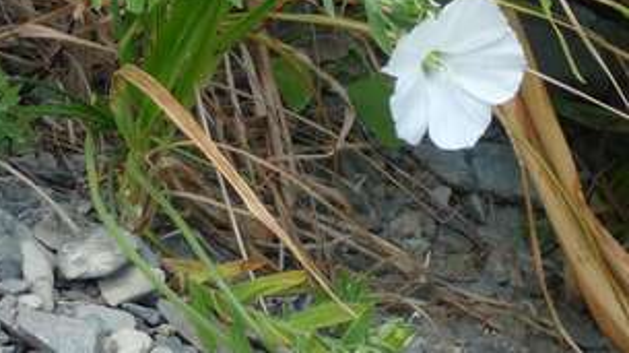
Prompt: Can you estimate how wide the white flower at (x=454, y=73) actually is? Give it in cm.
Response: approx. 2.4 centimetres

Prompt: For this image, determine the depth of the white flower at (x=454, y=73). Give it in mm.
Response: approx. 363 millimetres

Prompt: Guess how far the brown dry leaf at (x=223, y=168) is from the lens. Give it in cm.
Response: approx. 38.5 centimetres

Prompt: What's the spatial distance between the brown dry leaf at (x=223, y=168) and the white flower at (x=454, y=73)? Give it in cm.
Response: approx. 4.3 centimetres

